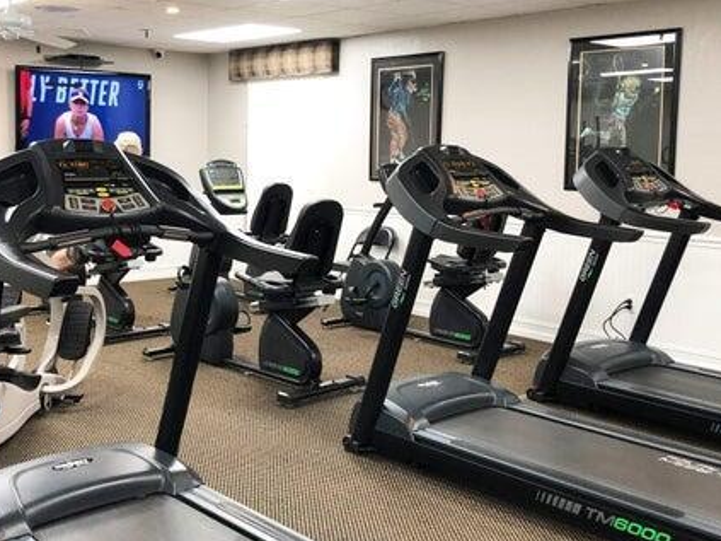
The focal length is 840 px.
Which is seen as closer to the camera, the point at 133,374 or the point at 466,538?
the point at 466,538

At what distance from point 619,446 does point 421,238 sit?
1.28m

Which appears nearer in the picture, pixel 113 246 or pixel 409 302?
pixel 409 302

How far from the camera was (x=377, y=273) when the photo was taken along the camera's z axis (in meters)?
6.34

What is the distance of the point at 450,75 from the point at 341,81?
4.39 ft

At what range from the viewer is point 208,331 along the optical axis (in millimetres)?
5474

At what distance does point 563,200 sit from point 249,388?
2.99 m

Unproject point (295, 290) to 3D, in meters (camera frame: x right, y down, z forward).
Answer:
(-0.39, 0.12, 5.05)

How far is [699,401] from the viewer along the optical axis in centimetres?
453

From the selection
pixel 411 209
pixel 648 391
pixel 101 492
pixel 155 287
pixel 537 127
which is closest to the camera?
pixel 101 492

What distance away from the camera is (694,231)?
4.52 m

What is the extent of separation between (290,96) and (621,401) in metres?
5.19

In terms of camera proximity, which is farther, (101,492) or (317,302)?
(317,302)

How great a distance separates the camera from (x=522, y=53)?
6.75m

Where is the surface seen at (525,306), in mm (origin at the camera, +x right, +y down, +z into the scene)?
(1346, 290, 6981)

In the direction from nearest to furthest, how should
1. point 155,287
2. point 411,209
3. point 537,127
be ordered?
point 411,209, point 537,127, point 155,287

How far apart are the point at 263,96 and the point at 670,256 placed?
5.17 m

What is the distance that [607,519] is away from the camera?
10.7 ft

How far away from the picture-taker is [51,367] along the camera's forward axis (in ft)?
14.7

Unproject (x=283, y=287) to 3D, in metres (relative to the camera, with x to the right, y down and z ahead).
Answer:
(-0.46, 0.10, 5.02)

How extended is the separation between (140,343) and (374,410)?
265 cm

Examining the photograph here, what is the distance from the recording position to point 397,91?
7666 mm

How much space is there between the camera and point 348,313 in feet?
23.0
